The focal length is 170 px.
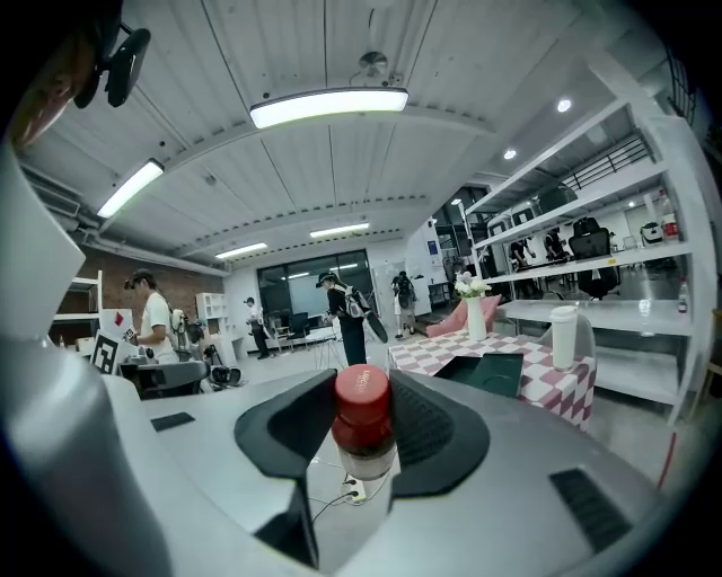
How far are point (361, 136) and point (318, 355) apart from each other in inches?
156.52

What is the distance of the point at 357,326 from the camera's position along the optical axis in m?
2.11

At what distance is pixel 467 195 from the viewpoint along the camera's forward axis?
5958 mm

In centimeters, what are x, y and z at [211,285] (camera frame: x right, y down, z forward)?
(-441.4, -4.6, 400.7)

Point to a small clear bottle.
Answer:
[364, 428]

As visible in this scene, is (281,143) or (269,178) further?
(269,178)

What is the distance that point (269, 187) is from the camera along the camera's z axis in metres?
2.12

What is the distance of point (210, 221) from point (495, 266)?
8.41 metres

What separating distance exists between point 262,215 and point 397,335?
12.434 ft

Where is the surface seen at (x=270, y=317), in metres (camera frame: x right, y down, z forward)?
(-2.884, 0.931, 4.870)

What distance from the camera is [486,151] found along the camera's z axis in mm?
1639

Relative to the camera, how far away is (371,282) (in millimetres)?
5125

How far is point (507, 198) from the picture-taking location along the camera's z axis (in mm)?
1459

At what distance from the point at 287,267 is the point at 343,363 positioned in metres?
3.58

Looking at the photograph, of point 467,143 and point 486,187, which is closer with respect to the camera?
point 467,143

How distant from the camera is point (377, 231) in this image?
4917mm

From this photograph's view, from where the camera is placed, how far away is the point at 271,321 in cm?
484.6

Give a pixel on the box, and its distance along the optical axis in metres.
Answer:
[492, 371], 0.401 metres

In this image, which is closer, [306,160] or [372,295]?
[306,160]
